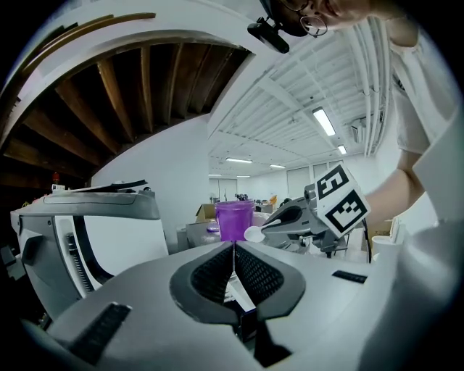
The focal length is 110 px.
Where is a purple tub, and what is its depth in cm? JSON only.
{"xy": [234, 219], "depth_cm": 37.4}
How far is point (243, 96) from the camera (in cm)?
124.2
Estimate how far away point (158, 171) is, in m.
1.375
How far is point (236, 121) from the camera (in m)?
2.201
